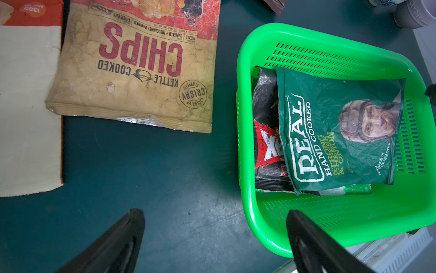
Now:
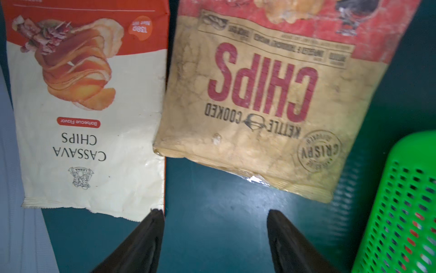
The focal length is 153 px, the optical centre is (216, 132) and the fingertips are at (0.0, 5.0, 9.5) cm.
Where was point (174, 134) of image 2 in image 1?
[69, 85]
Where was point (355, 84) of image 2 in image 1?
[203, 52]
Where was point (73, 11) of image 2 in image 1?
out of view
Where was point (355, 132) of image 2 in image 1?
[212, 79]
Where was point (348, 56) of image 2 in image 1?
[195, 37]
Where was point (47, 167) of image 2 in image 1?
out of view
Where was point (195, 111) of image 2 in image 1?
[88, 66]
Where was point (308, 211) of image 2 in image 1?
[201, 144]
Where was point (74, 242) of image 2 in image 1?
out of view
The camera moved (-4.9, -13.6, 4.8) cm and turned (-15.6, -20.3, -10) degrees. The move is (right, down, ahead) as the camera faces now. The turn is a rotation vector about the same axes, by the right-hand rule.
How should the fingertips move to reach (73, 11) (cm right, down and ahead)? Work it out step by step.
In image 1: out of view, so can't triangulate
Depth by eye ≈ 16.2 cm
Right of the camera ≈ -15.2 cm
Down from the camera ≈ -12.1 cm
Offset = (right, down, depth) − fingertips = (-15.2, -12.1, 16.2) − (0.0, 5.0, 9.5) = (-15.2, -17.1, 6.7) cm
Would the fingertips close on that exact spot? no
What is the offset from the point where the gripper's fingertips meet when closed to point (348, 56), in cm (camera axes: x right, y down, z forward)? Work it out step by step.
In image 1: (195, 37)
Lens distortion: small, but non-square pixels can throw off triangulation
Depth by eye ≈ 14.6 cm
Right of the camera ≈ 12.7 cm
Down from the camera ≈ -6.9 cm
Offset = (right, down, depth) − fingertips = (12.7, -6.9, 14.6) − (0.0, 5.0, 9.5) = (12.7, -11.9, 5.1) cm
Would the fingertips close on that exact spot? no
